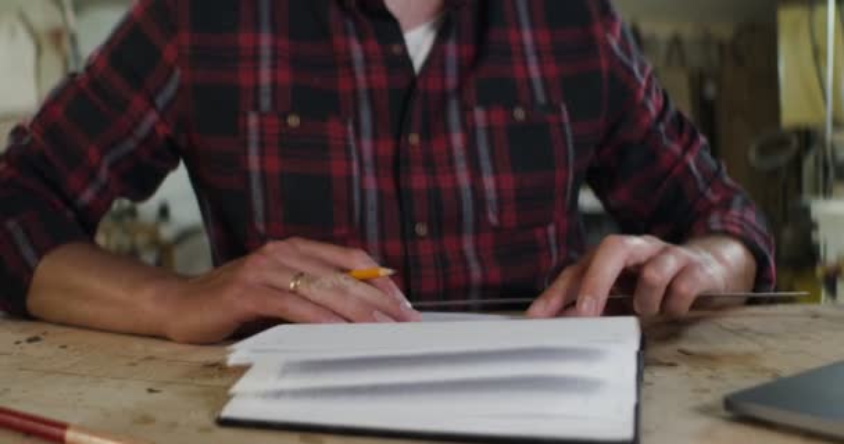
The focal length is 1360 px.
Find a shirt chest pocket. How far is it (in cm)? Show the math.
Position in the image: (300, 175)
Opposite edges: (275, 113), (326, 240)
Apparent size = √((326 - 275)² + (240 - 113)²) = 137 px
True size ≈ 9.5 cm
Depth = focal length · true size / apparent size = 1360 · 9.5 / 137 = 94.3 cm
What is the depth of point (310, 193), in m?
0.934
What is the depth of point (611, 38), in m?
0.972
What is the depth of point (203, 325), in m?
0.748
